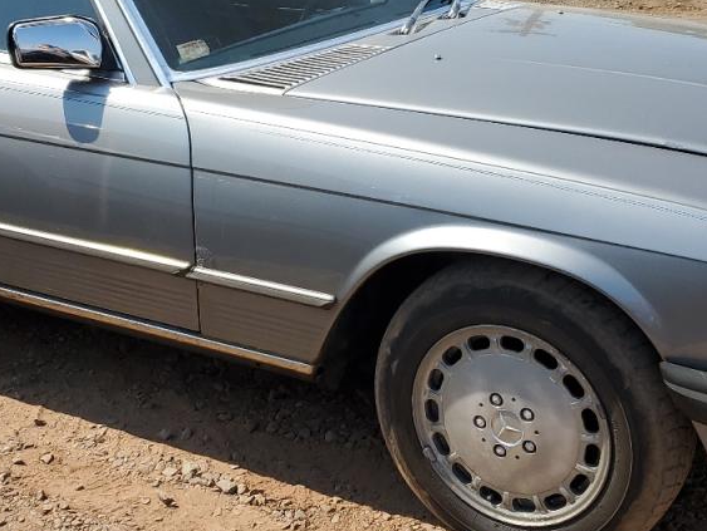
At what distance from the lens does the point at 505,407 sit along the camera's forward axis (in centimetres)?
306

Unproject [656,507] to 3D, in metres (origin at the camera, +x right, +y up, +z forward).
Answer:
(0.72, -0.57, 2.95)

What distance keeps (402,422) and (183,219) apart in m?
0.82

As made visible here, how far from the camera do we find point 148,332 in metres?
3.63

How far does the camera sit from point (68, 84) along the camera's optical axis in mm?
3608

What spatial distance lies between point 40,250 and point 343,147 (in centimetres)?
115

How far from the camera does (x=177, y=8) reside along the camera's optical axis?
3715mm

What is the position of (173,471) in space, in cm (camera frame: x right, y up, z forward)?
(-55, -62, 374)

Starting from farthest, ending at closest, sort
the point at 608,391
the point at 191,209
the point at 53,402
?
the point at 53,402
the point at 191,209
the point at 608,391

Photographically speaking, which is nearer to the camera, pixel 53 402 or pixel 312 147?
pixel 312 147

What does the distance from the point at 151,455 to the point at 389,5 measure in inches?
66.4

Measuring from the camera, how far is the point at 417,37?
388 cm

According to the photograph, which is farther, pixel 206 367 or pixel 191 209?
pixel 206 367

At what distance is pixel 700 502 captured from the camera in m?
3.47

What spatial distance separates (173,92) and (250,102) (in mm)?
249

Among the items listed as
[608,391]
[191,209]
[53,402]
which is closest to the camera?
[608,391]

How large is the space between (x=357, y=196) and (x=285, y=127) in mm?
304

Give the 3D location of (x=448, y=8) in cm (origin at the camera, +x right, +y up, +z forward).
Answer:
(33, 89, 420)

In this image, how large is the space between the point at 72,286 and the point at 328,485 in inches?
38.6

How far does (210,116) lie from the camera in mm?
3345

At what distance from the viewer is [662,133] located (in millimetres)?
3009

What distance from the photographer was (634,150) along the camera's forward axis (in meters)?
2.94

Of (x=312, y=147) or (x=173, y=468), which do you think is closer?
(x=312, y=147)
